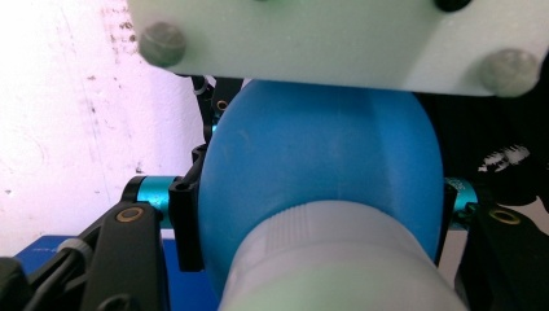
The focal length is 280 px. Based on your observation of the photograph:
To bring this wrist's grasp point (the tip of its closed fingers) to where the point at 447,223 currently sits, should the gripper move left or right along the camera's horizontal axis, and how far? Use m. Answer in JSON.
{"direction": "right", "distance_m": 0.046}

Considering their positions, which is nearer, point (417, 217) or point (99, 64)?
point (417, 217)

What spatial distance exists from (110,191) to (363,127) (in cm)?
31.9

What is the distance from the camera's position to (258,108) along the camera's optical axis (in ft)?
0.26

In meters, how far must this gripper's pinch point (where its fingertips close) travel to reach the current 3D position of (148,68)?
0.22

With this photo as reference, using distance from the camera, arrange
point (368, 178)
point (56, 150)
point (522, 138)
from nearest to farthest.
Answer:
point (368, 178)
point (56, 150)
point (522, 138)

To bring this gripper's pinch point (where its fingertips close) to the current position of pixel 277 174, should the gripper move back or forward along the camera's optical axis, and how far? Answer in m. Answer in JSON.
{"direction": "back", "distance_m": 0.039}

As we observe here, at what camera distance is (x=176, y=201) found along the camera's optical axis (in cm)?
9.1

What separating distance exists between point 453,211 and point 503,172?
1.186 feet

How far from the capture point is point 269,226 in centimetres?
6.9

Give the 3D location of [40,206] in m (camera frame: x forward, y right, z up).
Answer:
(0.320, -0.269, -0.059)

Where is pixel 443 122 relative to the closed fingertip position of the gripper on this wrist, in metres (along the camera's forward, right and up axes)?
(0.241, 0.205, 0.050)

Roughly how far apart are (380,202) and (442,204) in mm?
25

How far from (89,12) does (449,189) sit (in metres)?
0.31

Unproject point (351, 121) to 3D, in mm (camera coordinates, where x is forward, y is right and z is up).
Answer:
(75, 21, 9)

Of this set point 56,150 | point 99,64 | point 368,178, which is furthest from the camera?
point 56,150

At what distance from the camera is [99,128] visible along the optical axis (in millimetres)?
290

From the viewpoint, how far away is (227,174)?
0.08m

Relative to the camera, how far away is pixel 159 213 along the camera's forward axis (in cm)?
9.2

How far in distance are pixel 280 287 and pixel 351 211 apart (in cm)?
2.8

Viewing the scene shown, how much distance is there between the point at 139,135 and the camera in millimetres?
292

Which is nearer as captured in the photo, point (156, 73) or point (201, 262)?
point (201, 262)

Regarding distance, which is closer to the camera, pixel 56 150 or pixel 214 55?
pixel 214 55

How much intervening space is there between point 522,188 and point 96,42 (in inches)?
20.99

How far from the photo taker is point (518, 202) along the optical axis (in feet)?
1.29

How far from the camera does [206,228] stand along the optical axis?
8.5 centimetres

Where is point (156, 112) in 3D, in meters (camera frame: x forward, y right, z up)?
(0.284, -0.120, 0.044)
